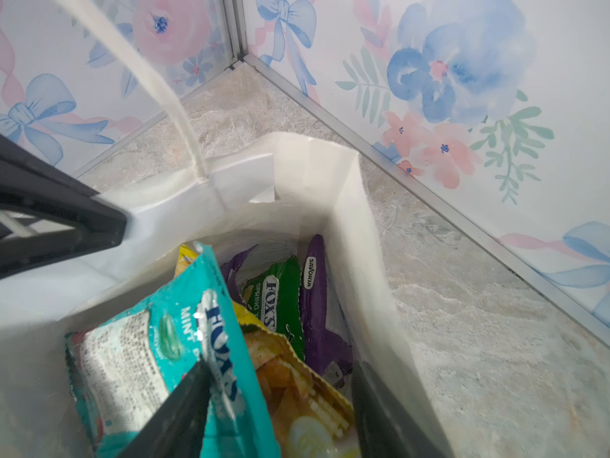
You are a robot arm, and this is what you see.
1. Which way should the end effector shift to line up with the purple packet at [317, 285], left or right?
right
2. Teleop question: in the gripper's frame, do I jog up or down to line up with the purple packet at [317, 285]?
Down
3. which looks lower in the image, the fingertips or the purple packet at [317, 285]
The fingertips
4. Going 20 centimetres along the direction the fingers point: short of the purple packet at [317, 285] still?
No
